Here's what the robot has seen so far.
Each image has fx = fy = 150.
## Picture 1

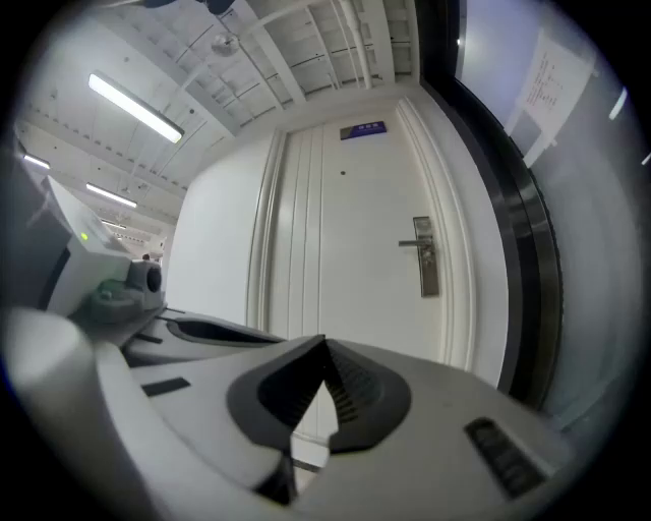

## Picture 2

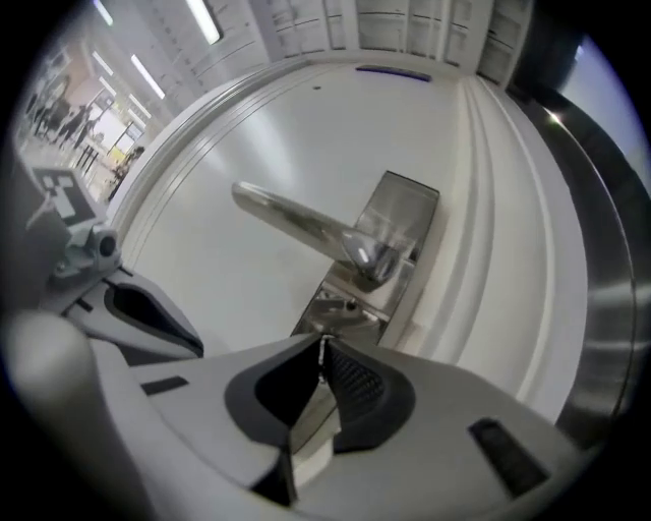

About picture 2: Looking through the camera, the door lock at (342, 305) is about 128 mm away.
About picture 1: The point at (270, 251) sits 783 mm from the camera.
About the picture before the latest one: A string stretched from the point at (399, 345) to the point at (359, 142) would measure 1078 mm.
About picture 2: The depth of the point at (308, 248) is 160 mm.
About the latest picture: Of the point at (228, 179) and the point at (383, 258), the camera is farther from the point at (228, 179).
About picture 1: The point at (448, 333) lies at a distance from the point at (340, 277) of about 496 mm.
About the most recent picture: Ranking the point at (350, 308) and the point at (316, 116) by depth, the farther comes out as the point at (316, 116).
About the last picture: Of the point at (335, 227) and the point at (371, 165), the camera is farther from the point at (371, 165).
